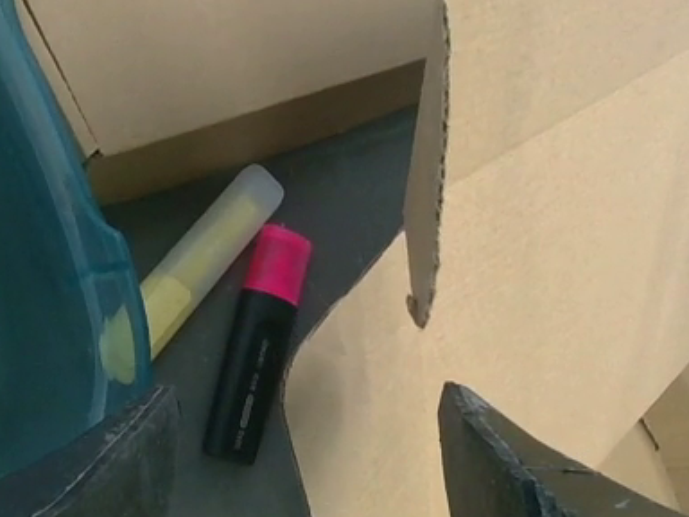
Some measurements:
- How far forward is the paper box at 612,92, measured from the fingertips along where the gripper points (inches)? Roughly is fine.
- 5 inches or so.
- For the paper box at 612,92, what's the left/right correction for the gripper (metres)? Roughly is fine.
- Close to 0.10 metres right.
